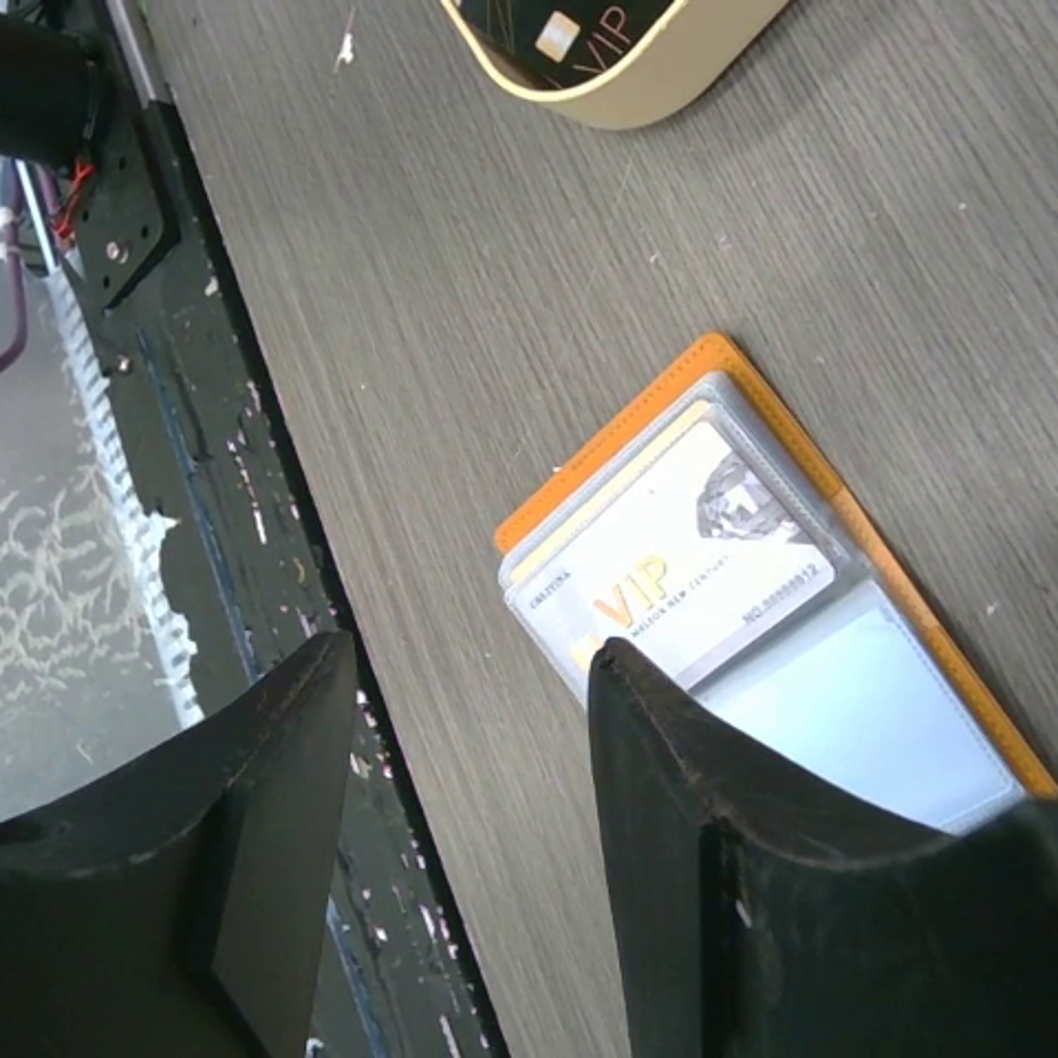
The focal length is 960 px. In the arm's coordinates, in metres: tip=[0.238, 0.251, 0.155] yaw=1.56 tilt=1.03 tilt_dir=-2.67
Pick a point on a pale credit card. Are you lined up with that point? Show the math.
Pale credit card: at (693, 563)
Where the gripper would land if it went straight down: (773, 603)
Offset right in the picture ~ -0.022 m
Offset up in the picture ~ 0.010 m
Picture right, in the arm's axes = (cos(yaw), sin(yaw)) = (cos(1.56), sin(1.56)) = (0.011, 1.000)
Picture up, in the arm's axes = (-sin(yaw), cos(yaw)) = (-1.000, 0.011)
Move = offset right * picture right + offset up * picture up = -0.022 * (0.011, 1.000) + 0.010 * (-1.000, 0.011) = (-0.010, -0.022) m
New position = tip + move = (0.238, 0.251) + (-0.010, -0.022) = (0.228, 0.229) m
Distance to move = sqrt((-0.010)**2 + (-0.022)**2) = 0.024 m
Lined up (within 0.02 m)? 0.024 >= 0.02, so no
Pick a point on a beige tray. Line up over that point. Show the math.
Beige tray: at (622, 104)
Where the gripper would land if it went straight down: (773, 603)
Offset right in the picture ~ -0.036 m
Offset up in the picture ~ 0.136 m
Picture right, in the arm's axes = (cos(yaw), sin(yaw)) = (cos(1.56), sin(1.56)) = (0.011, 1.000)
Picture up, in the arm's axes = (-sin(yaw), cos(yaw)) = (-1.000, 0.011)
Move = offset right * picture right + offset up * picture up = -0.036 * (0.011, 1.000) + 0.136 * (-1.000, 0.011) = (-0.136, -0.035) m
New position = tip + move = (0.238, 0.251) + (-0.136, -0.035) = (0.102, 0.216) m
Distance to move = sqrt((-0.136)**2 + (-0.035)**2) = 0.140 m
Lined up already (within 0.02 m)? 0.140 >= 0.02, so no
